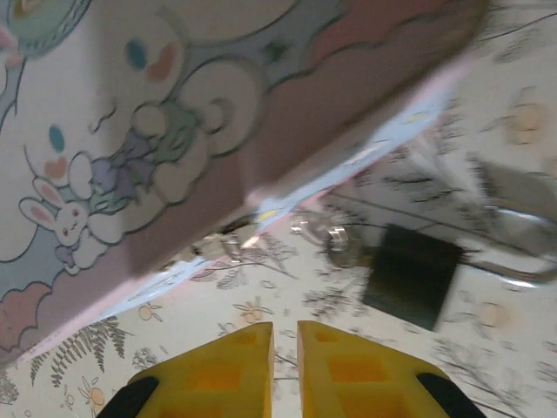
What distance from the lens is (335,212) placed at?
0.140 meters

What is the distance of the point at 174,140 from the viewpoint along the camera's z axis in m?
0.078

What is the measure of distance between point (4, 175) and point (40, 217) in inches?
0.79

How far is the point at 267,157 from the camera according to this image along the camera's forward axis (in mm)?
69

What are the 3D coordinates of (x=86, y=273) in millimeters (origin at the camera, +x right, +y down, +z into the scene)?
(-53, 18, 91)

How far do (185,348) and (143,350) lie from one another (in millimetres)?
29

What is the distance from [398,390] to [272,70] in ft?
0.210

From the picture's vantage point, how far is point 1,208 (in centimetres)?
10.4

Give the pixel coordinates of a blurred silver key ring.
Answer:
(335, 238)

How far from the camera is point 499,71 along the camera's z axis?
116 mm

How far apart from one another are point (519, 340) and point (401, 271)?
0.048 meters

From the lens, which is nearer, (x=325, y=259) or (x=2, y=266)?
(x=2, y=266)

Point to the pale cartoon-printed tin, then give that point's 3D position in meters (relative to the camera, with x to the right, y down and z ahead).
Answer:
(175, 131), at (-0.024, -0.018, 0.078)

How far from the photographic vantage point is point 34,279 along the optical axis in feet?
0.326

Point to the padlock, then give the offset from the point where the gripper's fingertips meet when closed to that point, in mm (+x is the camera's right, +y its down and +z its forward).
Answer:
[411,275], offset (44, -12, 25)

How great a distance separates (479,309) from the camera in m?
0.122

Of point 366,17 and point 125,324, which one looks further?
point 125,324

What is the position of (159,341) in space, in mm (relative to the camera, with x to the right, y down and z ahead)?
(-64, 70, 178)

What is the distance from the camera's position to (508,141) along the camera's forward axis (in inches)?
4.57

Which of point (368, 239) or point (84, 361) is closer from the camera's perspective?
point (368, 239)
